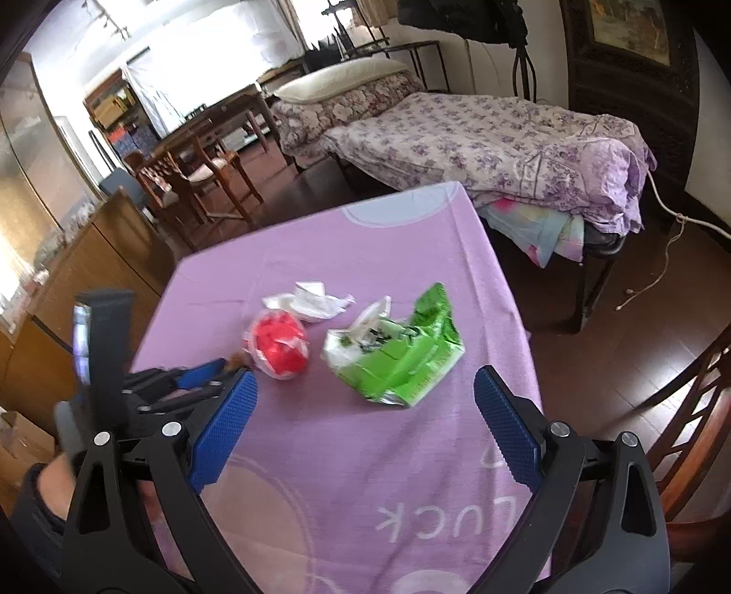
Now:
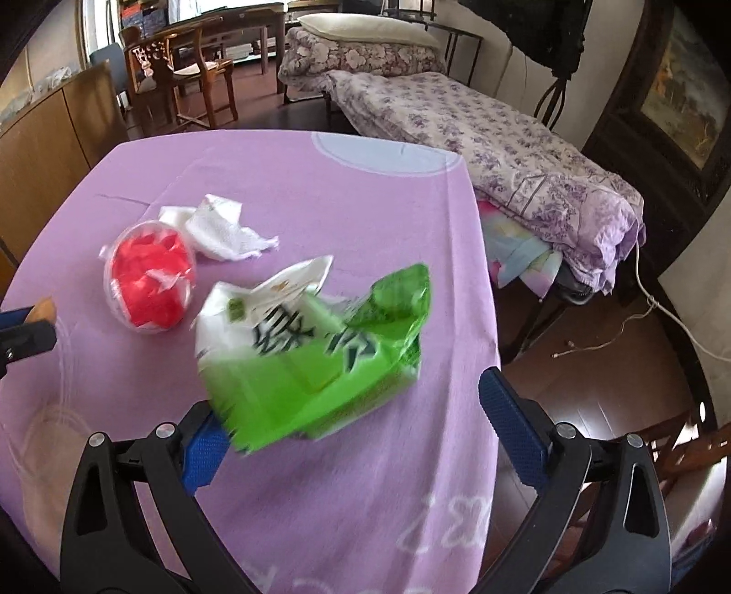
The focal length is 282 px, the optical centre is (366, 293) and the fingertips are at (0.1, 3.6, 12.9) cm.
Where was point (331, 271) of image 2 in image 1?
[392, 304]
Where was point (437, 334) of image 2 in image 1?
[472, 321]
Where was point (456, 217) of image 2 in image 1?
[465, 236]
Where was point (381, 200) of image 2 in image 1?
[409, 246]
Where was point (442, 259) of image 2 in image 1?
[463, 271]
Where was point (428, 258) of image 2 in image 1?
[453, 275]
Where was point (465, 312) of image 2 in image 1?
[487, 300]
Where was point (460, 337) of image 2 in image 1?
[487, 317]
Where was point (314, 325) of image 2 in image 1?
[390, 333]
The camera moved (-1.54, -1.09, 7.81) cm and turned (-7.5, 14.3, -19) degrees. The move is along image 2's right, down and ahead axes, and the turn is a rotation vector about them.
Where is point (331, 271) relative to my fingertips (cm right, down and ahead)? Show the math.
Match in image 1: (392, 304)
Lens distortion: small
Without the rotation = (392, 304) rotated by (7.5, -14.3, 19) degrees = (323, 264)
Parallax in x = 323 − 331 = -8 px, too small to triangulate
Depth by eye ≈ 15.7 cm
Right of the camera = (x − centre x) × depth / focal length = (331 − 366) × 15.7 / 282 = -1.9 cm
Down from the camera = (y − centre y) × depth / focal length = (271 − 293) × 15.7 / 282 = -1.2 cm
From the fingertips = (right, down, depth) − fingertips = (-1.9, -1.2, 15.7) − (0.1, 3.6, 12.9) = (-2.0, -4.8, 2.8) cm
Is that point where the fingertips would close? no
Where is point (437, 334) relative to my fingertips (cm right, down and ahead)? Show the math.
Match in image 1: (472, 321)
Lens distortion: too large to triangulate
Depth by eye ≈ 14.2 cm
Right of the camera = (x − centre x) × depth / focal length = (437 − 366) × 14.2 / 282 = 3.6 cm
Down from the camera = (y − centre y) × depth / focal length = (334 − 293) × 14.2 / 282 = 2.1 cm
From the fingertips = (right, down, depth) − fingertips = (3.6, 2.1, 14.2) − (0.1, 3.6, 12.9) = (3.5, -1.5, 1.3) cm
Is that point where the fingertips would close? no
